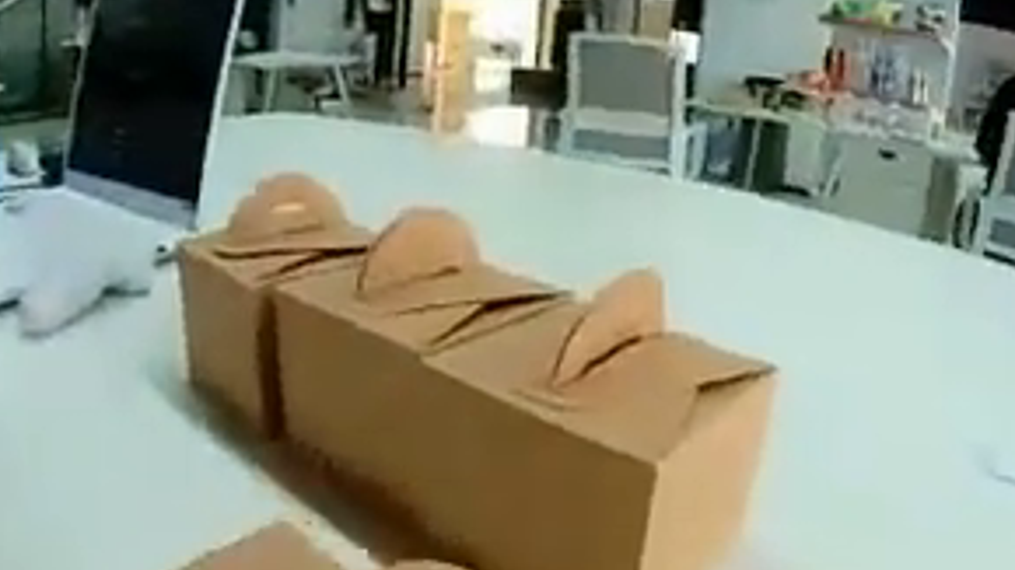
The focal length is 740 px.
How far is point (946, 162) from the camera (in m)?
2.683
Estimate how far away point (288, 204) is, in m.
0.364
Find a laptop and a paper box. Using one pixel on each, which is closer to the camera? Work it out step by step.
Laptop: at (159, 43), depth ≈ 61.8 cm
Paper box: at (362, 323), depth ≈ 27.6 cm
Comparison: 27.6 < 61.8
Closer: paper box
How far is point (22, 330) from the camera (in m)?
0.421
